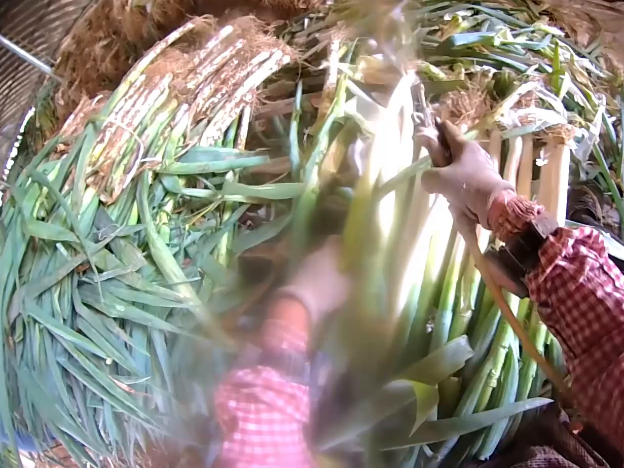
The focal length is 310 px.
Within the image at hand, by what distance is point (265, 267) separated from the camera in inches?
23.36

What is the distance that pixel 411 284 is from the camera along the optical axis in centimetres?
39.8

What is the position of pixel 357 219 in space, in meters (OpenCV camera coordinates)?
(0.061, -0.020, 0.423)

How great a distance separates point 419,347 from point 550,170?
0.324m

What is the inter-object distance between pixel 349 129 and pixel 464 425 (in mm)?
541

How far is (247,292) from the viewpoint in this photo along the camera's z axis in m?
0.597

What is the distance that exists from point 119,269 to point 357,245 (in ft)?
1.264

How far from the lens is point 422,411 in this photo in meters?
0.285

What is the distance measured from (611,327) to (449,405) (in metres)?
0.246

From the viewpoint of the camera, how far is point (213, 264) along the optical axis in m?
0.588

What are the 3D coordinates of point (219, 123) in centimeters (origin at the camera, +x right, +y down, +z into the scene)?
(-19.6, -22.5, 59.0)

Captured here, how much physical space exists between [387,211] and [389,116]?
0.177 meters

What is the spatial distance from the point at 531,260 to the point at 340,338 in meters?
0.241

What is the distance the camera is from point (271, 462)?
8.74 inches

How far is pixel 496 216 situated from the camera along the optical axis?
10.35 inches

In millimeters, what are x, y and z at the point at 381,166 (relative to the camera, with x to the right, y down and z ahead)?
(103, -104, 463)

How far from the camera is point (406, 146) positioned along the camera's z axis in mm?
495

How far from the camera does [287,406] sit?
261 millimetres
